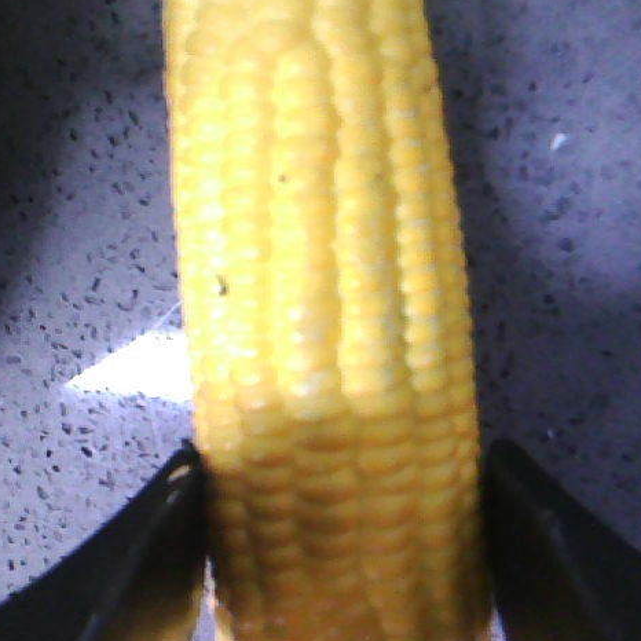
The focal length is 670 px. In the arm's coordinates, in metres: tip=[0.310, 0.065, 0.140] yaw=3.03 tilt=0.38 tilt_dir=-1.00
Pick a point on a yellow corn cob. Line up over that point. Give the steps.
Yellow corn cob: at (325, 281)
Where the gripper would land: (347, 494)
Error right in the picture: about 0.002 m
Error up in the picture: about 0.037 m
Picture right, in the arm's axes = (cos(yaw), sin(yaw)) = (cos(3.03), sin(3.03)) = (-0.994, 0.111)
Picture up, in the arm's axes = (-sin(yaw), cos(yaw)) = (-0.111, -0.994)
Move = error right * picture right + error up * picture up = 0.002 * (-0.994, 0.111) + 0.037 * (-0.111, -0.994) = (-0.006, -0.037) m
New position = tip + move = (0.310, 0.065) + (-0.006, -0.037) = (0.304, 0.028) m
Distance to move = sqrt((-0.006)^2 + (-0.037)^2) = 0.037 m
Lined up before moving (within 0.02 m)? 0.037 >= 0.02, so no
